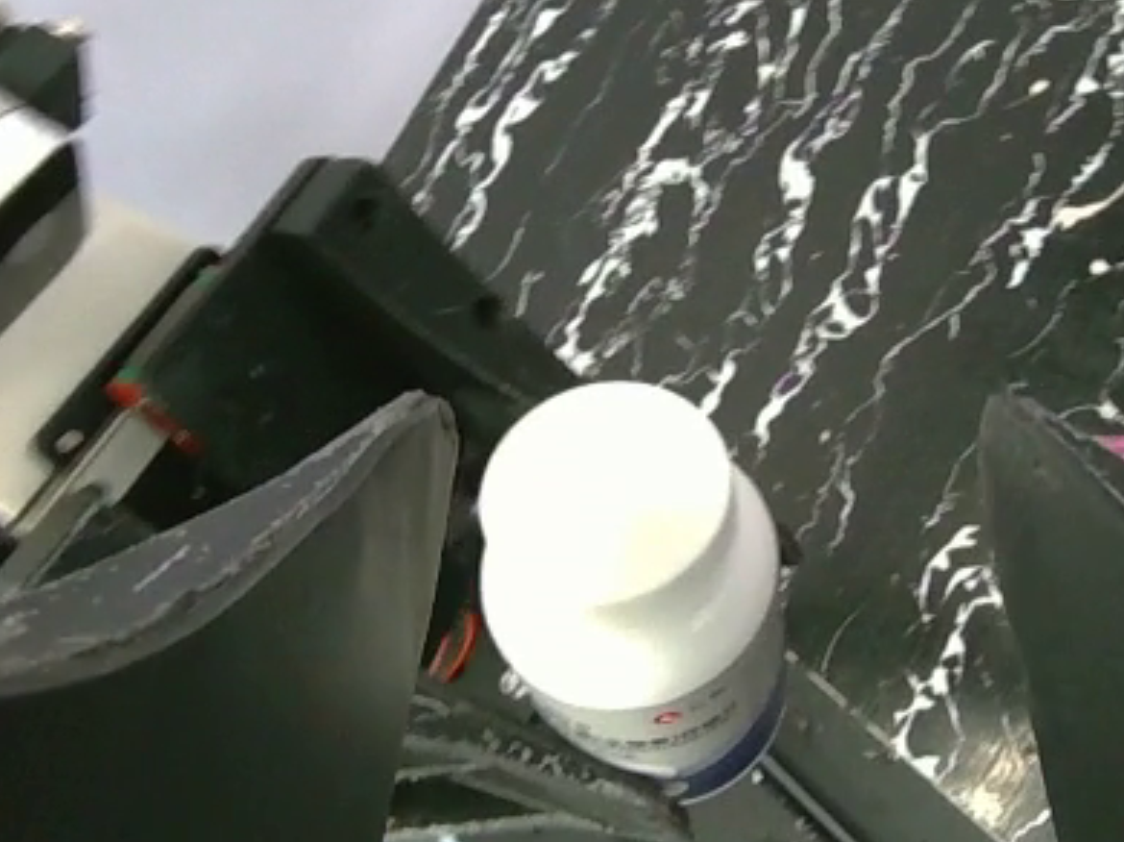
Q1. Give your best guess for how wide the white bottle is.
(1) 7.6cm (2) 2.9cm (3) 4.7cm (4) 12.3cm
A1. 3

Q2. What width must the gripper clear to close on the white cap located at 606,488?
(1) 1.3cm (2) 3.8cm (3) 2.2cm (4) 6.6cm
A2. 2

